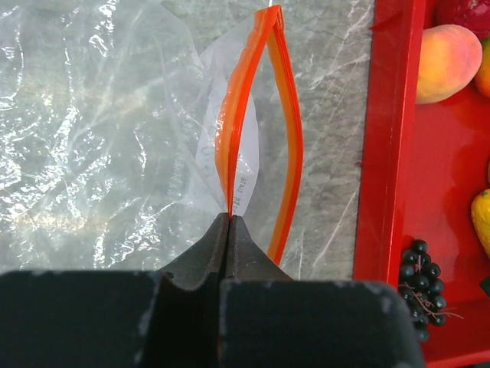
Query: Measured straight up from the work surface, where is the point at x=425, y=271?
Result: Approx. 1.2 inches.
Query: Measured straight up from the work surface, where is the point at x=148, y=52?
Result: Approx. 0.0 inches.
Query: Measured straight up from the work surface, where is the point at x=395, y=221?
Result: Approx. 2.9 inches.
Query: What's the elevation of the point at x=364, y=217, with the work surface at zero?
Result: Approx. 0.7 inches.
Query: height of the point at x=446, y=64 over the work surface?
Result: Approx. 2.8 inches.
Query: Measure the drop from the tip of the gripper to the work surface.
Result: Approx. 6.2 inches.
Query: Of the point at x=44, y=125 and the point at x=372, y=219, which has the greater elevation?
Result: The point at x=372, y=219.
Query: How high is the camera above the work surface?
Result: Approx. 11.8 inches.
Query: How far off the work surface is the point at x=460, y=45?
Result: Approx. 2.8 inches.
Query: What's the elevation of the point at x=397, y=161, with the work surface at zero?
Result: Approx. 2.8 inches.
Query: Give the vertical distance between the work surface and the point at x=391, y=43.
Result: Approx. 1.5 inches.
